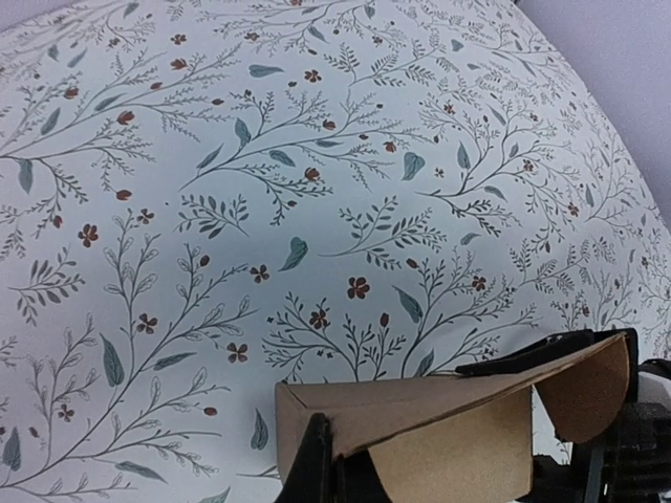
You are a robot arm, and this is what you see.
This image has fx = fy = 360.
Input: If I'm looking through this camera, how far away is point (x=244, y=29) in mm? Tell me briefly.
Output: Roughly 314 millimeters.
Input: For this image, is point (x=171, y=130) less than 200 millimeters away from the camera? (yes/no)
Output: No.
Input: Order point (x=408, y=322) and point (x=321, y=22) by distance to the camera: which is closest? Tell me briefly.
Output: The nearer one is point (x=408, y=322).
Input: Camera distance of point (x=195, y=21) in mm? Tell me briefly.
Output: 305 millimeters or so.
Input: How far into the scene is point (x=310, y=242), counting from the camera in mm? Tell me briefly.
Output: Maybe 252 millimeters.
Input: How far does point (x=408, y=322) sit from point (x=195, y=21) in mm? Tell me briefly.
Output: Straight line: 356 millimeters.
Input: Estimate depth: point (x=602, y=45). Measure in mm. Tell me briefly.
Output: About 445 millimeters from the camera.
